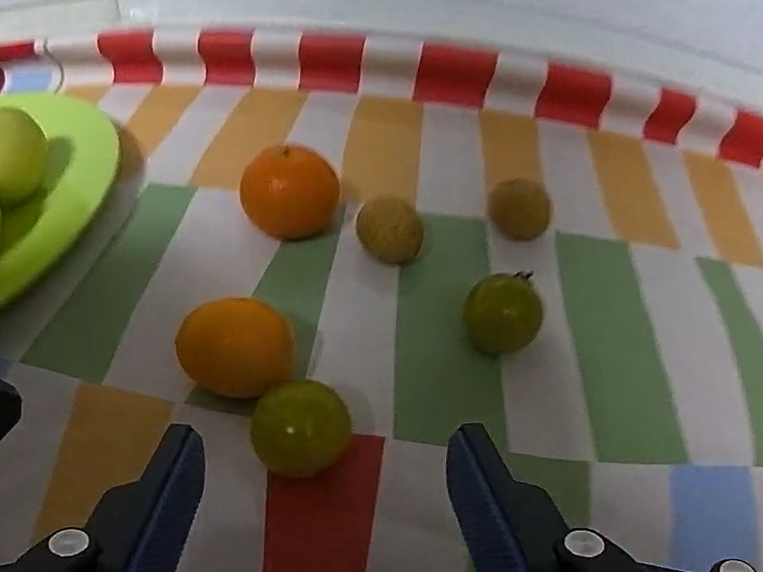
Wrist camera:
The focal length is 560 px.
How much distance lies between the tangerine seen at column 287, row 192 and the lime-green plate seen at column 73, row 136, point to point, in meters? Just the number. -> 0.140
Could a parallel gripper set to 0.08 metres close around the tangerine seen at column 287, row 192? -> Yep.
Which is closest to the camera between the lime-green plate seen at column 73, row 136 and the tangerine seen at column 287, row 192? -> tangerine
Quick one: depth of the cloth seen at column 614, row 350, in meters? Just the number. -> 0.192
